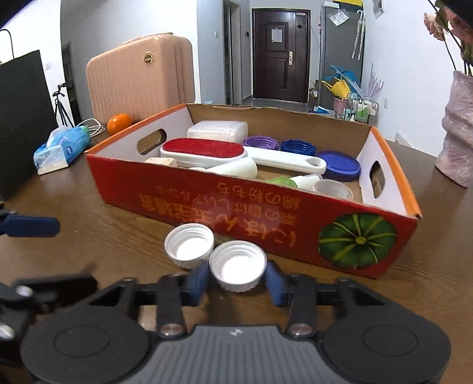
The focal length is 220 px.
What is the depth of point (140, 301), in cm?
8.4
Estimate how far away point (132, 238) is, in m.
0.20
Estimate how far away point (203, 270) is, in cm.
11.9
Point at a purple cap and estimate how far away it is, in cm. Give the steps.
Pixel: (260, 141)
Edges: (245, 139), (279, 144)
Apparent span = sqrt((279 - 245)**2 + (144 - 139)**2) = 34 px
Real span ~ 5.2 cm
Distance = focal length * real span / apparent span = 220 * 5.2 / 34 = 33.6 cm
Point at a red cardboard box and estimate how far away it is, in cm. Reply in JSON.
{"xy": [360, 236], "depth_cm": 13.5}
